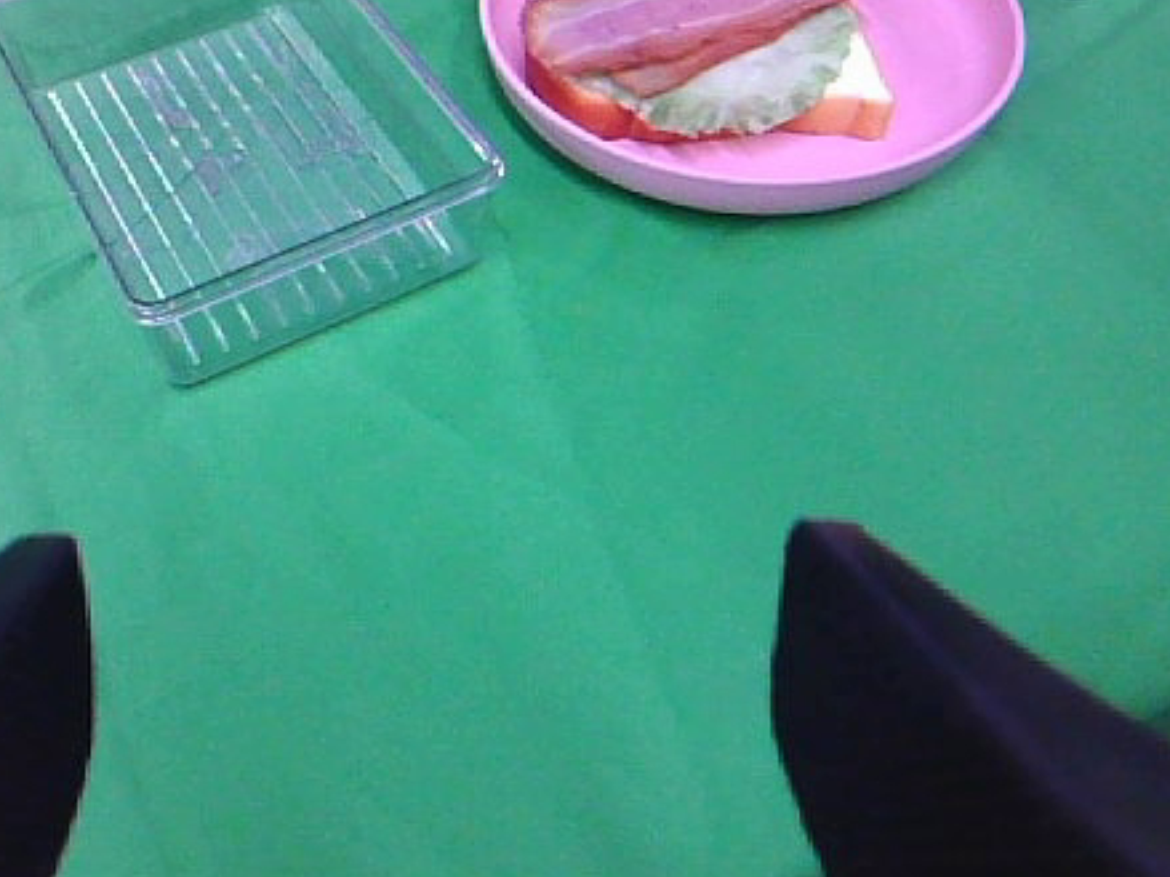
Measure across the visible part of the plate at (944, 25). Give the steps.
True span ≈ 20.7 cm
Edges: (483, 30), (1022, 30)
Span in the image = 1022 − 483 = 539 px
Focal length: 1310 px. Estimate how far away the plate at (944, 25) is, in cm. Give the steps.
Distance from the camera = focal length × true span / span in the image = 1310 × 20.7 / 539 = 50.3 cm
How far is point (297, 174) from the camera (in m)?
0.51
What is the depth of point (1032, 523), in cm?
40.3
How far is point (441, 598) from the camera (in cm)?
39.1
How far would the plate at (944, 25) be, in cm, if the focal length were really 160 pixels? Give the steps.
Distance from the camera = focal length × true span / span in the image = 160 × 20.7 / 539 = 6.1 cm
